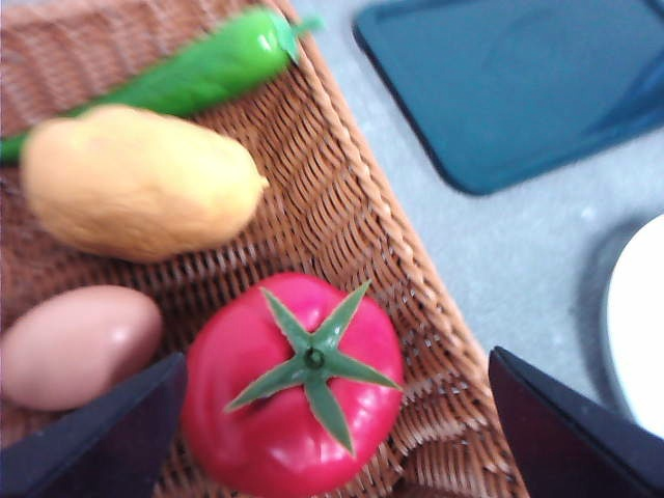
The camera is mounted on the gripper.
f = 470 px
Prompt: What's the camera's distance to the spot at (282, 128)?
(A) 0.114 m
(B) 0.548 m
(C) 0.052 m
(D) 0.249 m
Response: (D)

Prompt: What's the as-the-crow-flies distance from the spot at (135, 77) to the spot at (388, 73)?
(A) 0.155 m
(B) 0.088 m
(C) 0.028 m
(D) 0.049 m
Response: (A)

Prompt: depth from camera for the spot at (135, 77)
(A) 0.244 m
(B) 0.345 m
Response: (A)

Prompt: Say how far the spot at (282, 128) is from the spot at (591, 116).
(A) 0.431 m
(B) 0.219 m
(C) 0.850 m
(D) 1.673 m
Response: (B)

